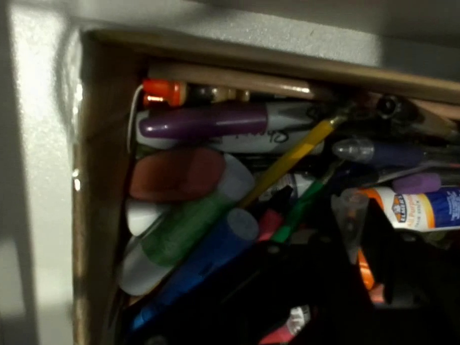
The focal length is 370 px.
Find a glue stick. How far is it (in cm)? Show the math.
Position in the image: (432, 205)
Edge pixels: (426, 193), (426, 232)
Size in the image = 232 − 193 = 39 px
Actual size ≈ 2.1 cm
Depth = focal length × actual size ÷ size in the image = 370 × 2.1 ÷ 39 = 19.9 cm
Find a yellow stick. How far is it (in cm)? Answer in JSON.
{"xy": [290, 158], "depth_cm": 15.9}
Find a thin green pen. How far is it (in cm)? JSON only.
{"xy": [301, 210], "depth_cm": 16.2}
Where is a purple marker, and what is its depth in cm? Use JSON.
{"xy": [206, 121], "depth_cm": 14.6}
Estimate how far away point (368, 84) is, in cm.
14.4
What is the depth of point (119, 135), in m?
0.137
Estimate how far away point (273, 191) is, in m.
0.165
